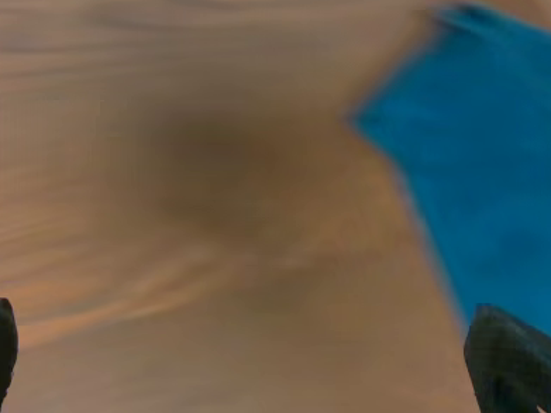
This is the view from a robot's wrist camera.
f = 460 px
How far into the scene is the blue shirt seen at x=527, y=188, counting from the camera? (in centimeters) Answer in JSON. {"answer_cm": 39.0}
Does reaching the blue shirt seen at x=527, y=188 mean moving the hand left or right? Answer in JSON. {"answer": "right"}
